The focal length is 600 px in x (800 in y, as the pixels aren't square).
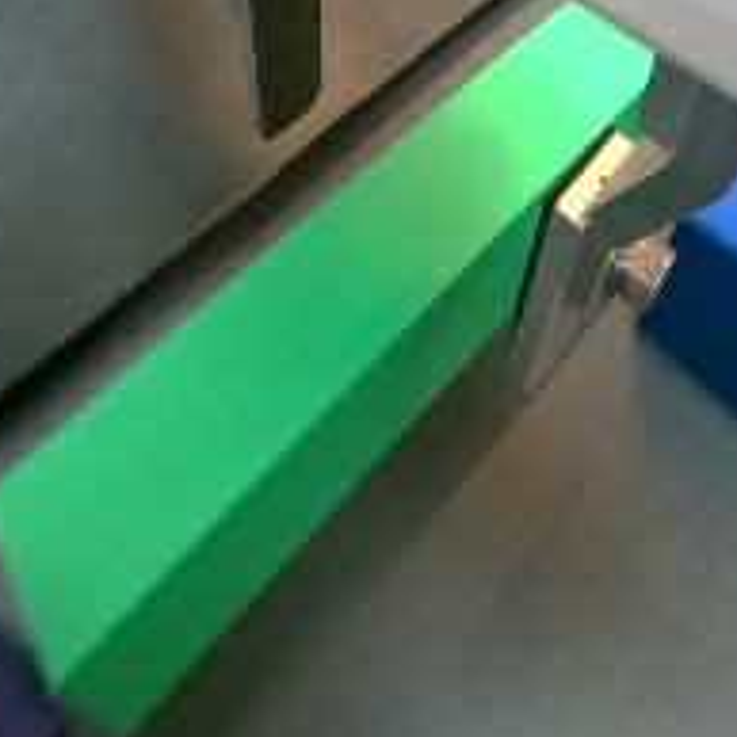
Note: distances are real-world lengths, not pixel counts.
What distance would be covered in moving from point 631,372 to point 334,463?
92 millimetres

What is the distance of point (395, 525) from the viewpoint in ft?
0.514

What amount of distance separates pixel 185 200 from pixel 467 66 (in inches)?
4.91

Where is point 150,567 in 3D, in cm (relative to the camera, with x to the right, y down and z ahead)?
(-4.2, 2.8, 11.5)

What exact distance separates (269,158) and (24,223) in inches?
3.02

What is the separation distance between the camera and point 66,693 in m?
0.109

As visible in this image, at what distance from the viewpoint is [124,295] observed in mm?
192

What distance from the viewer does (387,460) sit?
0.165m

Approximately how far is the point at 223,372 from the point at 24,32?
10.4 centimetres

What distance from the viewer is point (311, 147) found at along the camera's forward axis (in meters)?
0.221

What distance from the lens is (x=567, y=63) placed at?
181mm

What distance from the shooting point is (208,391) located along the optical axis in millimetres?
132

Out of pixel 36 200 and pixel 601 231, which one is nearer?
pixel 601 231

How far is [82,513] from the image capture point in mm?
120

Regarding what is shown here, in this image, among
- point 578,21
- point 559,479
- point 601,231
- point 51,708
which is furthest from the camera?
point 578,21

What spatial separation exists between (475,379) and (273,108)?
0.080 metres

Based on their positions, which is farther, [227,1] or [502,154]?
[227,1]

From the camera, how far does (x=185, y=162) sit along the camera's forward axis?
0.617ft

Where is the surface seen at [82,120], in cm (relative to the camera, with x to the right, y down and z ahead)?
(-8.6, -5.6, 17.4)

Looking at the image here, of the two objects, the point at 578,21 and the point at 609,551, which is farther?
the point at 578,21

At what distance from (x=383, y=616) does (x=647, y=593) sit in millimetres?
64

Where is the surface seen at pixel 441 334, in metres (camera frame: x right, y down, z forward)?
(0.019, -0.007, 0.154)

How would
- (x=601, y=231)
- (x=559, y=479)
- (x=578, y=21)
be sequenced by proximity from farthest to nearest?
1. (x=578, y=21)
2. (x=559, y=479)
3. (x=601, y=231)
